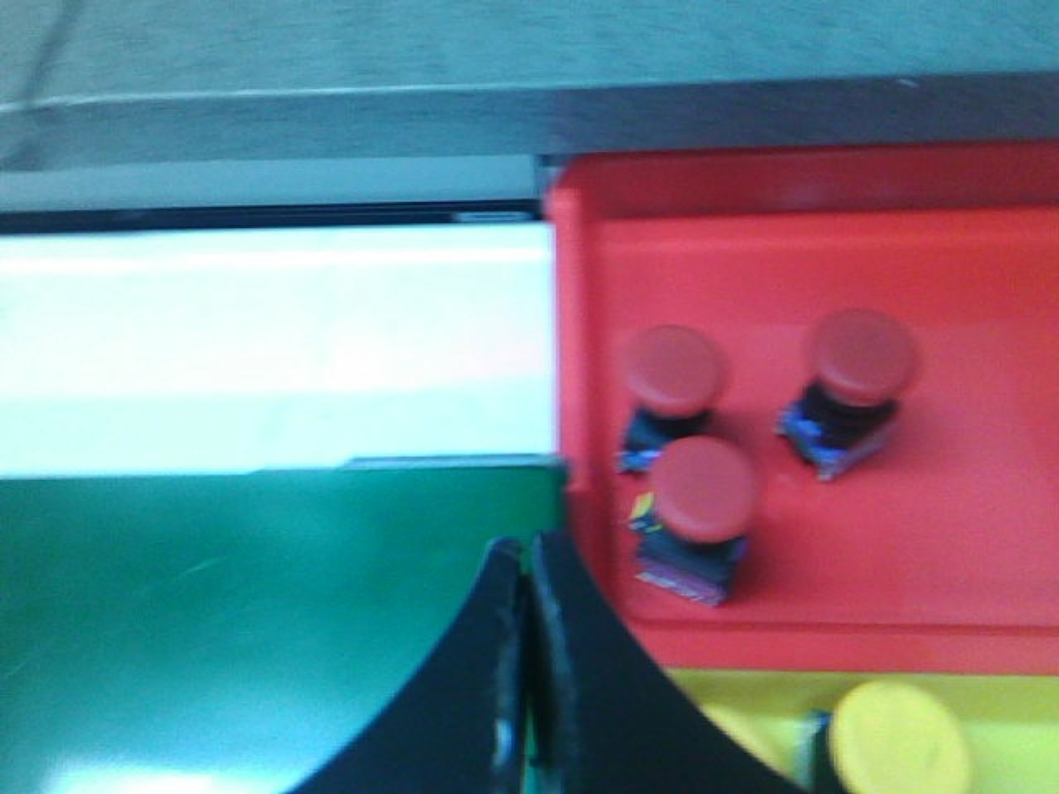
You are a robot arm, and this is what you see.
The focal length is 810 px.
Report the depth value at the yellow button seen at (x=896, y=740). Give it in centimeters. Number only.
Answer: 23.1
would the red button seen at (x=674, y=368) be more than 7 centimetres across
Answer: No
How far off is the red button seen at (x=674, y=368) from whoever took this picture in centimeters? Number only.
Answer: 29.6
